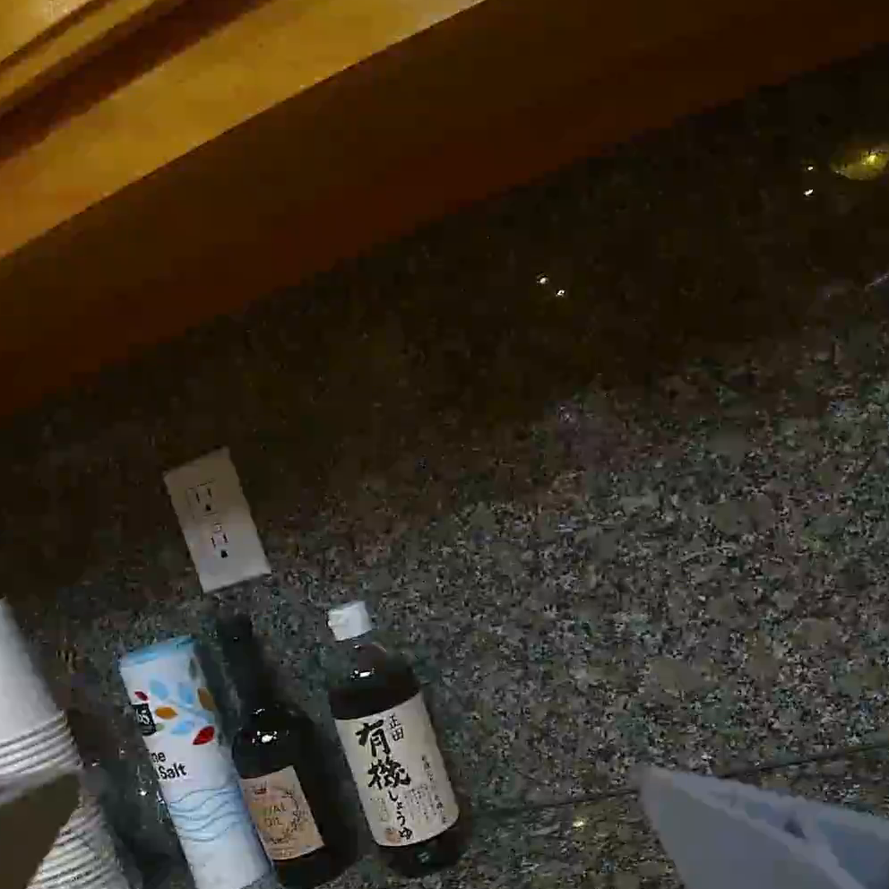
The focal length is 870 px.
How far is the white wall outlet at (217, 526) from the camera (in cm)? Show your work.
True size ≈ 11.1 cm
Edges: (194, 459), (237, 582)
Size in pixels = √((237 - 194)² + (582 - 459)²) = 130 px
Distance from the camera = focal length · true size / size in pixels = 870 · 11.1 / 130 = 74.3 cm
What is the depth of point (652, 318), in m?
0.589
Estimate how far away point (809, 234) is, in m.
0.545
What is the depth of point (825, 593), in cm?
58.0
